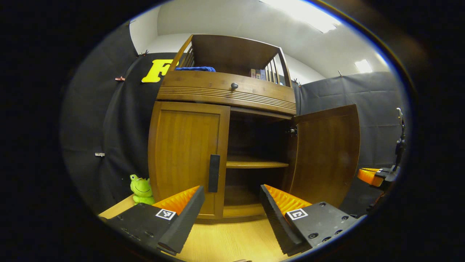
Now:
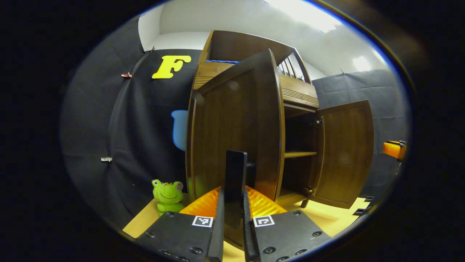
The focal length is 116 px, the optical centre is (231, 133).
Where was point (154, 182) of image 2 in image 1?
[131, 176]
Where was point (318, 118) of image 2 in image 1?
[293, 126]
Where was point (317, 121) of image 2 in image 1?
[292, 130]
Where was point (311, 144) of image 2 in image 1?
[286, 155]
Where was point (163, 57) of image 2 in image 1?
[154, 61]
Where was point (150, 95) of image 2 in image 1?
[139, 98]
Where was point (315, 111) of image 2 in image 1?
[291, 118]
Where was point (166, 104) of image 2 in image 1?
[152, 107]
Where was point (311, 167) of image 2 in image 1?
[283, 180]
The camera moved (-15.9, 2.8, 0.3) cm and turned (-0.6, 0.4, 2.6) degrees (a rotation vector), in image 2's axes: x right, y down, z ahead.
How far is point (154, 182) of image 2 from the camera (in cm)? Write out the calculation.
In image 1: (131, 176)
Lens distortion: too large to triangulate
Estimated depth ≈ 37.0 cm
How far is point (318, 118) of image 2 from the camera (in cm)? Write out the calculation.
In image 1: (293, 126)
Lens distortion: too large to triangulate
Estimated depth ≈ 44.2 cm
